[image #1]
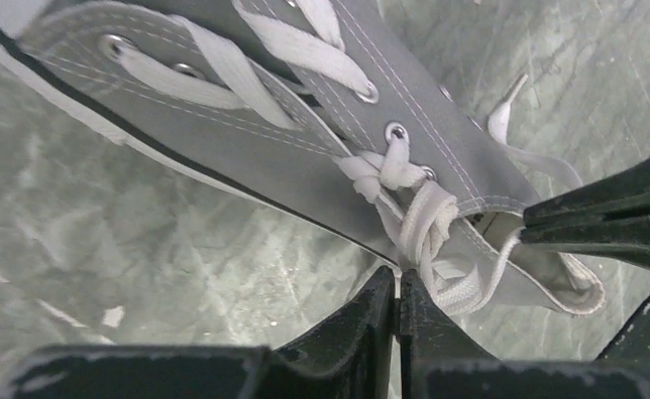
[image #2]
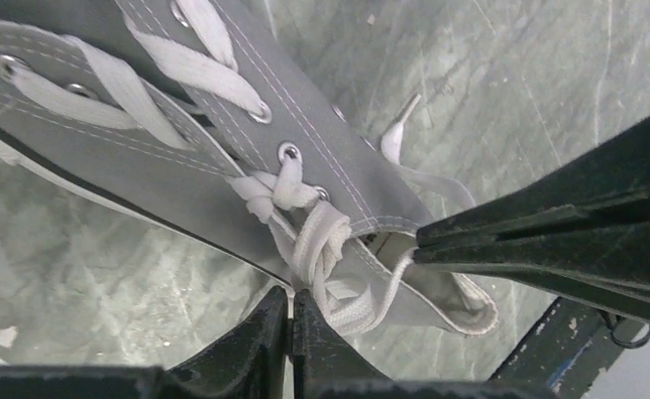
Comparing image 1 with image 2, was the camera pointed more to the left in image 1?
yes
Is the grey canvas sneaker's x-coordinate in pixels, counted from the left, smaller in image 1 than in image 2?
no
